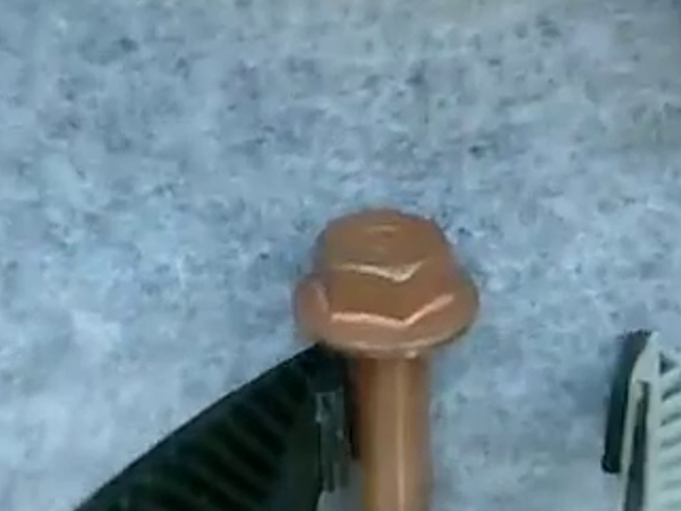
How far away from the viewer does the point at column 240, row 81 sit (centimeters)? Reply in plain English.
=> It's roughly 10.1 cm from the lens.
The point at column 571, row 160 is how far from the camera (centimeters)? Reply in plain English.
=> Approximately 10.3 cm.
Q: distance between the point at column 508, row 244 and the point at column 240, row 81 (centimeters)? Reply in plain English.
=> About 3.5 cm apart.
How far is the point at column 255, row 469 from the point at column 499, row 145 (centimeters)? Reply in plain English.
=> Estimated: 4.3 cm.
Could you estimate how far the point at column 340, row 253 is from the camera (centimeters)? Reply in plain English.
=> Around 10.5 cm.
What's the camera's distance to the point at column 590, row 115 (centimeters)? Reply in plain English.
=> Close to 10.1 cm.
